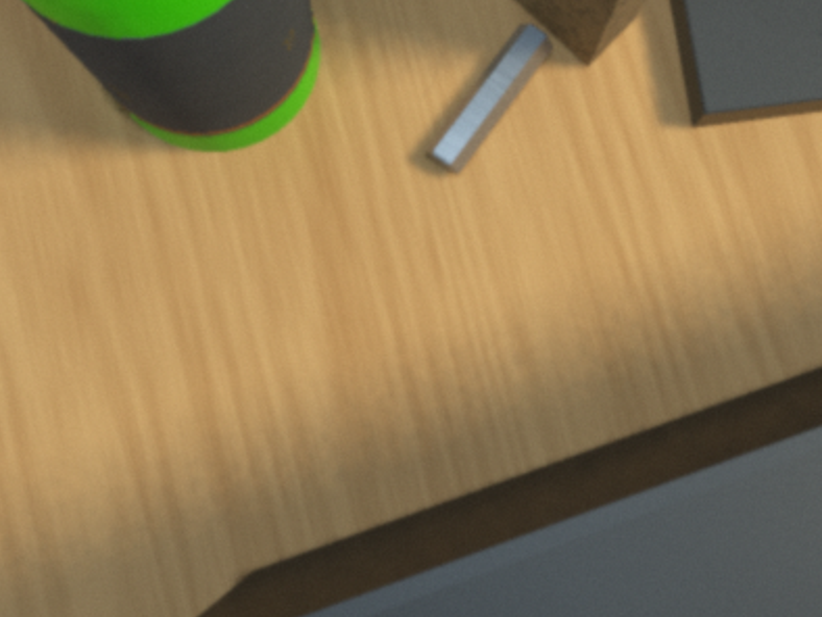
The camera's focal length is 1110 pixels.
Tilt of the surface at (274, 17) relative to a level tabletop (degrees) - 90 deg
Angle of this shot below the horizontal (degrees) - 84 deg
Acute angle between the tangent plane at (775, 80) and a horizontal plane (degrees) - 0 deg
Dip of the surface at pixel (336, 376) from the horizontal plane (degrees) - 0 deg
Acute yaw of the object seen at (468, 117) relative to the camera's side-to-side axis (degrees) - 54 deg
